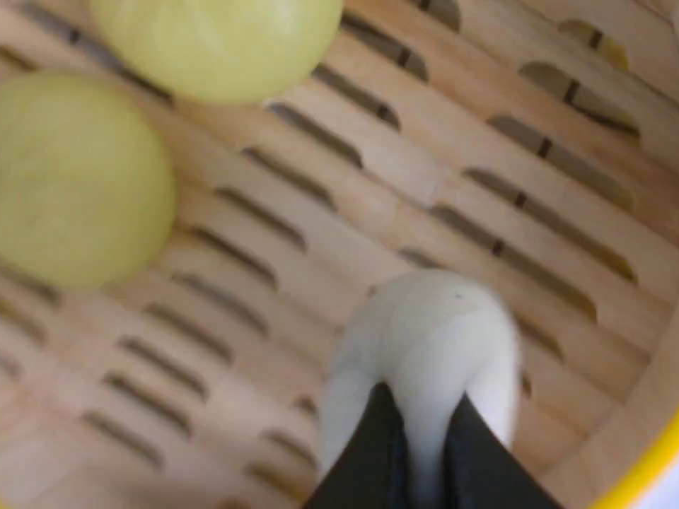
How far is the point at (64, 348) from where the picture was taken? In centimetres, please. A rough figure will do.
21 cm
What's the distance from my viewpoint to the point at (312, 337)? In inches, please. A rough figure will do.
8 in
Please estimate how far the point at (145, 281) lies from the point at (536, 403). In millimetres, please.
125 mm
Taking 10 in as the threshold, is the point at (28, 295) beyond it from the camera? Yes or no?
no
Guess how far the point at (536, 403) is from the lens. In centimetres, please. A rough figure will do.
18 cm
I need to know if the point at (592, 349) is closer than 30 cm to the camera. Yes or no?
yes
